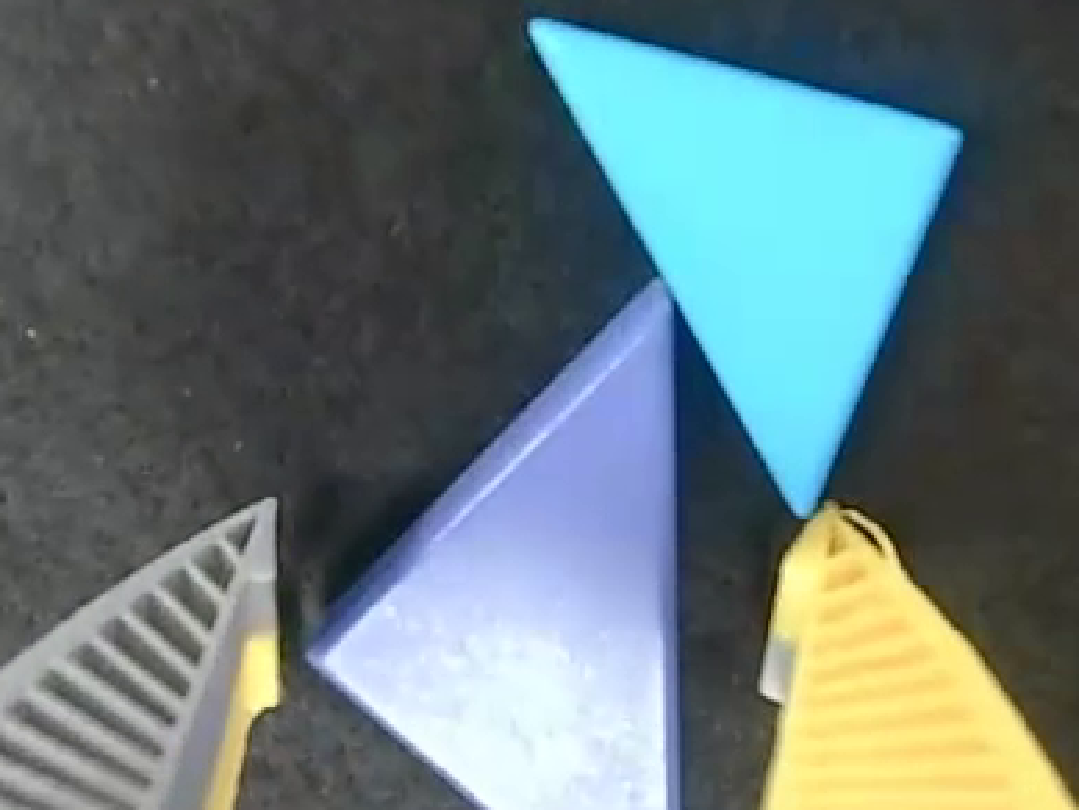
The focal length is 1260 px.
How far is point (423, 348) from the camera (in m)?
0.109
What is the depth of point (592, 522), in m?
0.106
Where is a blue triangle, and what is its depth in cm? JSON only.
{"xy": [511, 639], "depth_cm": 11.0}
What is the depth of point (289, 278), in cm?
10.9
